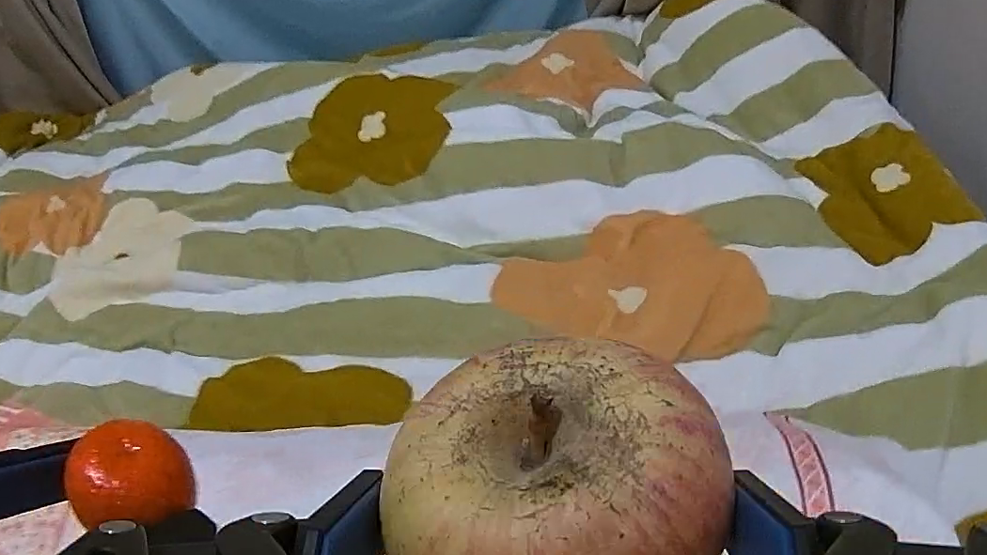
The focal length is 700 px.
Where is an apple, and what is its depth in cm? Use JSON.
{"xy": [558, 485], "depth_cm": 10.7}
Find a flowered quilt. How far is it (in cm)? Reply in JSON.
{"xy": [260, 248], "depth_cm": 81.4}
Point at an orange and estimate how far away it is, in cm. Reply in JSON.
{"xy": [125, 469], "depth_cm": 15.6}
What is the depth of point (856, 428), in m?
0.562
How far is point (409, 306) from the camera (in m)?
0.719
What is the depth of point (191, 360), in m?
0.737
